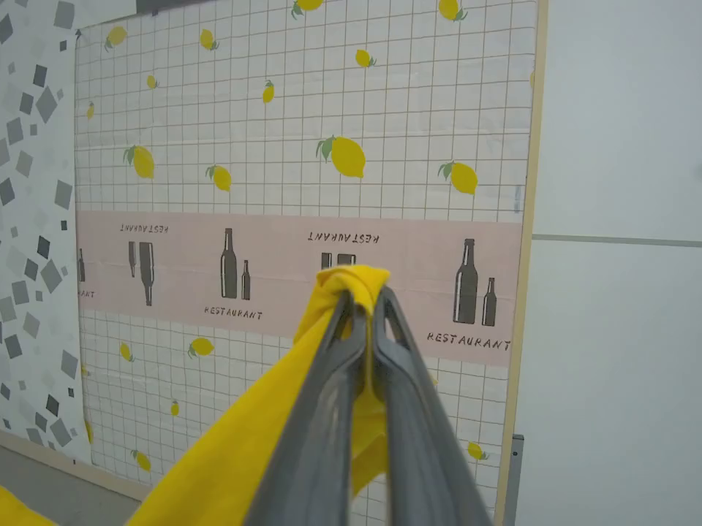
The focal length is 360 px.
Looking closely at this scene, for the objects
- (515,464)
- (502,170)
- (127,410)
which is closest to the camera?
(502,170)

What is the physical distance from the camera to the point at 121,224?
1.017 m

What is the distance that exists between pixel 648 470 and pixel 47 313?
1.741 m

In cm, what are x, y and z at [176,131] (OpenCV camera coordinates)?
(-45.5, -34.5, 93.7)

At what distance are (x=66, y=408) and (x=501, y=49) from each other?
5.221 ft

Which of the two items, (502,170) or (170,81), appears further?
(170,81)

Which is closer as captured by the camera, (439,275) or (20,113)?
(439,275)

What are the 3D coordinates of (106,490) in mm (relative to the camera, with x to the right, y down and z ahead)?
(-794, 740, 1147)

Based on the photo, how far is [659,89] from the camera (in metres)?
0.745

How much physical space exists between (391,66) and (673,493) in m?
1.169

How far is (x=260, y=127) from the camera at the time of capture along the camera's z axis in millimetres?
864

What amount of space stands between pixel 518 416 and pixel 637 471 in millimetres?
288

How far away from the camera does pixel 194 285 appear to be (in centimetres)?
96.0

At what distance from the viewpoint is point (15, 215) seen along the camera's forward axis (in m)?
1.154

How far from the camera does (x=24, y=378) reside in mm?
1222

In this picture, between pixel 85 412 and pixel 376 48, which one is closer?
pixel 376 48

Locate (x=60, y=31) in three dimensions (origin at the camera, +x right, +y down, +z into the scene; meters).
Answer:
(-0.856, -0.685, 1.024)

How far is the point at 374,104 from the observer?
77.7cm

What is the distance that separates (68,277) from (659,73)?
1.648 meters

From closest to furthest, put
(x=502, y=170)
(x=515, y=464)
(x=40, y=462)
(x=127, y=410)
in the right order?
(x=502, y=170)
(x=515, y=464)
(x=127, y=410)
(x=40, y=462)

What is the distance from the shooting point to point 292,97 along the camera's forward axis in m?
0.833

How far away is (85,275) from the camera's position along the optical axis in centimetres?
107.9

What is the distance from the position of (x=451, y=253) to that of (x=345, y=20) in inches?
22.11
